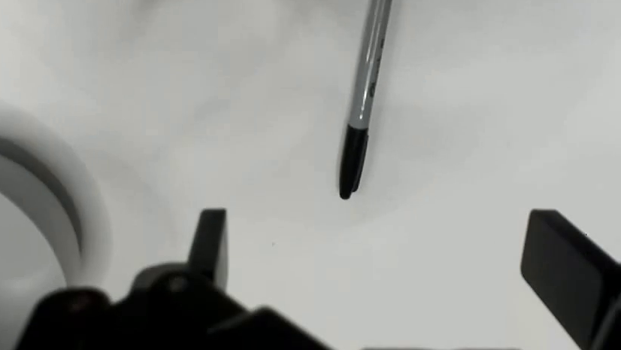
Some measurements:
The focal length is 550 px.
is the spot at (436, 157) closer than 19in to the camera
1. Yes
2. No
1.
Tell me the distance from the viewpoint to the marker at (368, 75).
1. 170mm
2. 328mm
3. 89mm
2.
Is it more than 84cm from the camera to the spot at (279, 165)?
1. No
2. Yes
1.
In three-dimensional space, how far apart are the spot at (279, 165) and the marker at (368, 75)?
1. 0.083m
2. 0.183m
1.
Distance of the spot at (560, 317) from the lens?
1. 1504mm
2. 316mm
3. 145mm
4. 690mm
3.
